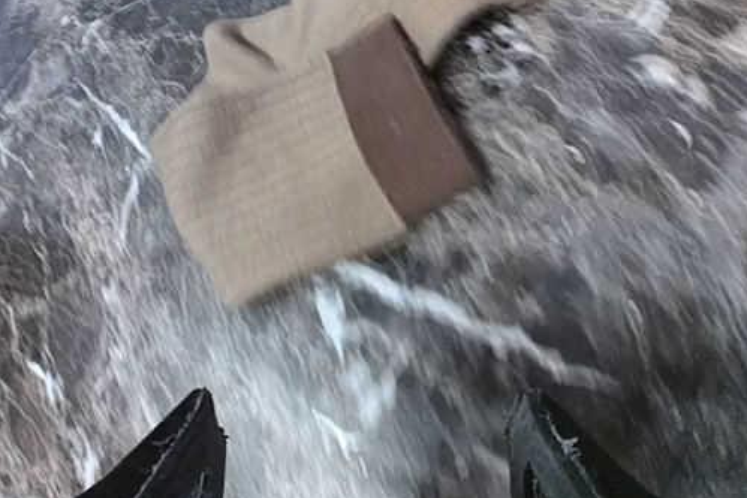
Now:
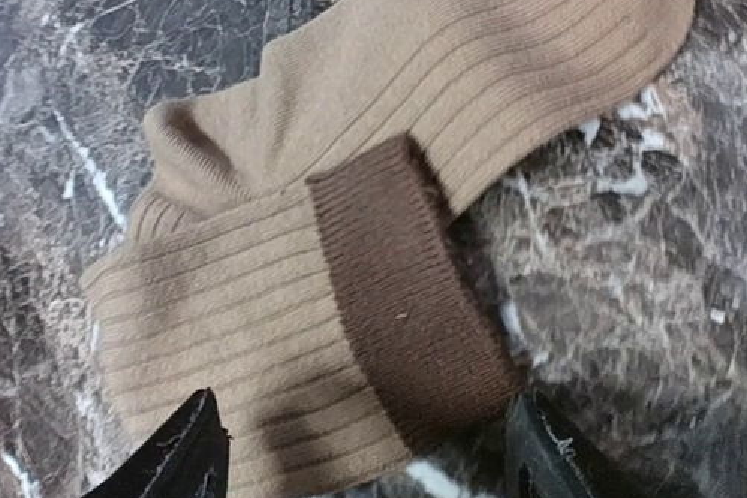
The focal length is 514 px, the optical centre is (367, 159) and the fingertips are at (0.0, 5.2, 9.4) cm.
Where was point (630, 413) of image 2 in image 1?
[517, 217]
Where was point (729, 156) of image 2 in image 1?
[573, 51]
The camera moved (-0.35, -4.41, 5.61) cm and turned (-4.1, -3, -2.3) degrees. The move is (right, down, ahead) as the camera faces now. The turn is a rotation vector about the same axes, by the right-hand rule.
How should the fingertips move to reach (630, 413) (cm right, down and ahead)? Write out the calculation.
Match in image 1: (517, 217)
Lens distortion: too large to triangulate
Estimated depth ≈ 8.8 cm
Right of the camera ≈ 5.5 cm
Down from the camera ≈ 5.3 cm
From the fingertips = (right, down, depth) - fingertips = (5.5, 5.3, 8.8) - (0.0, 5.2, 9.4) = (5.5, 0.1, -0.6) cm
Is that point where the fingertips would close? no
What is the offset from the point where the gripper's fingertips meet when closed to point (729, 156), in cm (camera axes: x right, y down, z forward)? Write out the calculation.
Match in image 1: (573, 51)
Lens distortion: too large to triangulate
Estimated depth ≈ 9.8 cm
Right of the camera ≈ 8.3 cm
Down from the camera ≈ -0.1 cm
From the fingertips = (right, down, depth) - fingertips = (8.3, -0.1, 9.8) - (0.0, 5.2, 9.4) = (8.3, -5.3, 0.4) cm
Is that point where the fingertips would close? no
